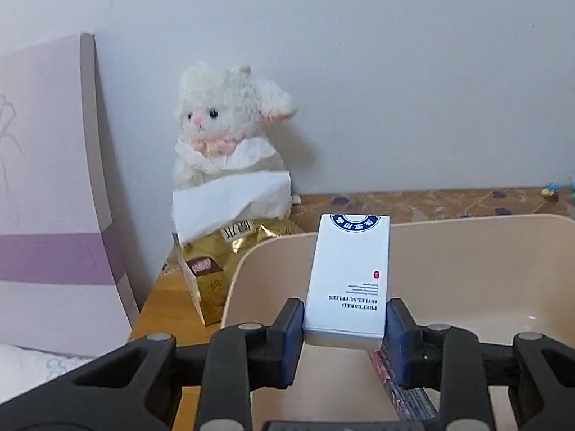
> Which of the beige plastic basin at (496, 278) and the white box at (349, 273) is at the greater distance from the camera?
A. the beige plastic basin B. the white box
A
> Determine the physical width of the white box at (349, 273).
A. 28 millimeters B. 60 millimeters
A
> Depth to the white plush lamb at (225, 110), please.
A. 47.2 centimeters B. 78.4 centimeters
A
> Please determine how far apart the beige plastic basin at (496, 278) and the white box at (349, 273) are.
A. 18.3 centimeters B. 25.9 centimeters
B
